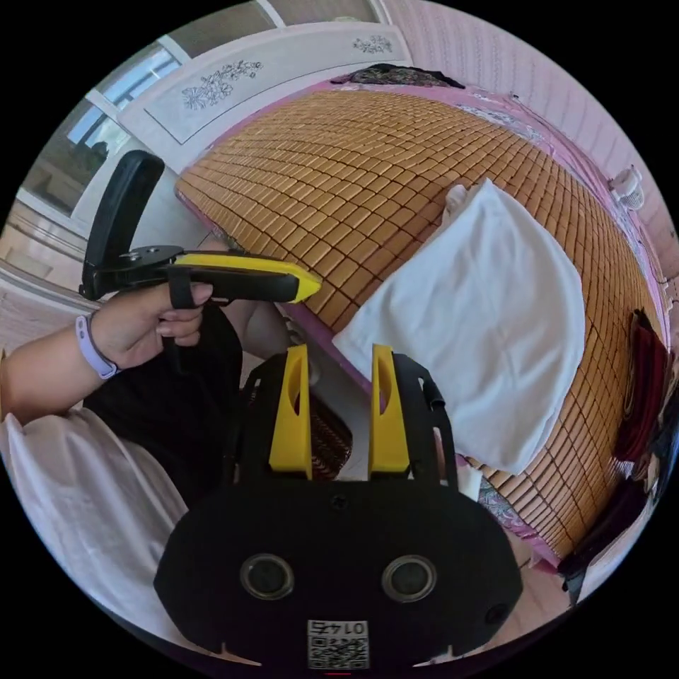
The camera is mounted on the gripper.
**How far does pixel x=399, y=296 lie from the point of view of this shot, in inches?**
The depth is 7.2 inches.

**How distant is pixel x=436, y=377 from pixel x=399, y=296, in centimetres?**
That's roughly 8.4 centimetres.

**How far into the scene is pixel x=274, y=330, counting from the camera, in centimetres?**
Close to 40.8 centimetres.

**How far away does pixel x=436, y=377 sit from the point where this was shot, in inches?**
6.7 inches.

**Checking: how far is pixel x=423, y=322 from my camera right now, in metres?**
0.178 metres, roughly.

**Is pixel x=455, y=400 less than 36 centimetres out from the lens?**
Yes.

